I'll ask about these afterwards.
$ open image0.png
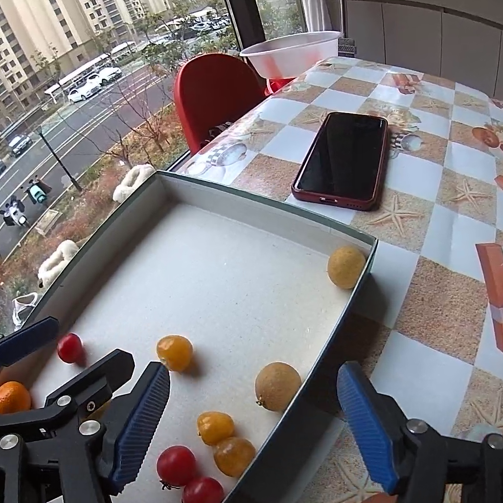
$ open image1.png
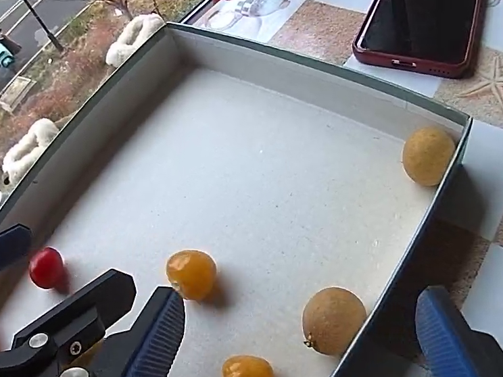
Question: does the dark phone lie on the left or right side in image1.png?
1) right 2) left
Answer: 1) right

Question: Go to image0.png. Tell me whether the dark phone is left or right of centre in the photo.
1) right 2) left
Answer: 1) right

